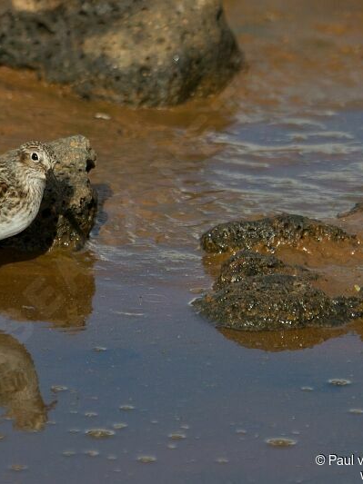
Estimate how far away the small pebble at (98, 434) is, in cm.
798.0
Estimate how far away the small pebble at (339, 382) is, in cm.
878.1
